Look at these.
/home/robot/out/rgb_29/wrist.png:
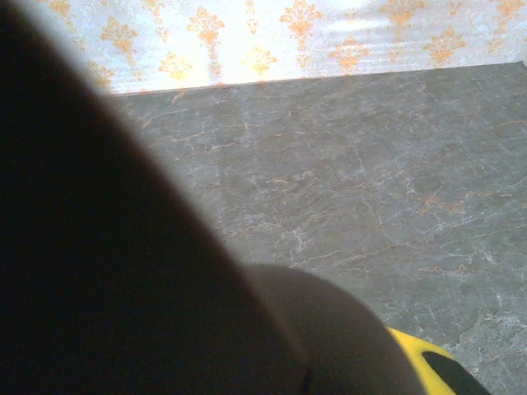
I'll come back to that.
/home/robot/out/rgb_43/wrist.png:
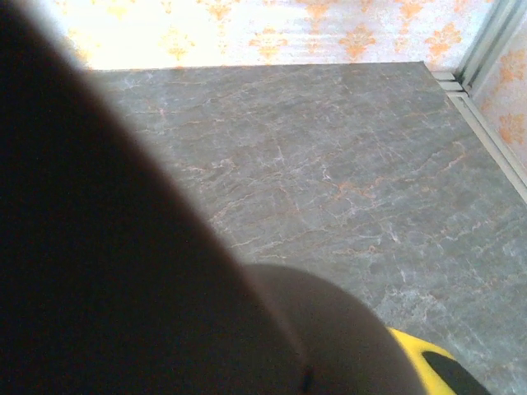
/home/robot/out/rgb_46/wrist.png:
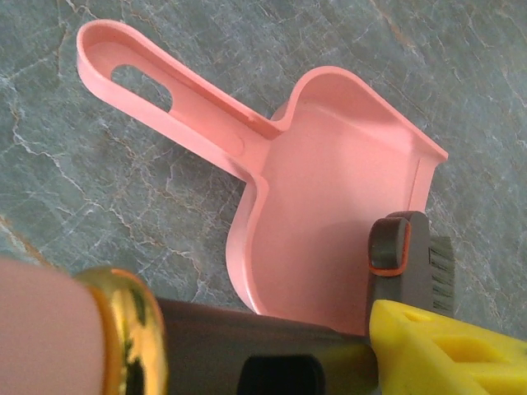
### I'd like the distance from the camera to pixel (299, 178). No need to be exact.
18 cm

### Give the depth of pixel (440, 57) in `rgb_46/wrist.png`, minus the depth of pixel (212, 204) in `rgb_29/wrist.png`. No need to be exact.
-13 cm

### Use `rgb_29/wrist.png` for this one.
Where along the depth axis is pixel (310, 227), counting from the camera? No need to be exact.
36 cm

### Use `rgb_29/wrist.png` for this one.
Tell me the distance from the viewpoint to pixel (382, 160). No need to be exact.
41 cm

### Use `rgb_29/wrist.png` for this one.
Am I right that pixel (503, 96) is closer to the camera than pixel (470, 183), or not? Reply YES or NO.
NO

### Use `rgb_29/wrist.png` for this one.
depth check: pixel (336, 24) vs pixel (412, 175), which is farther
pixel (336, 24)

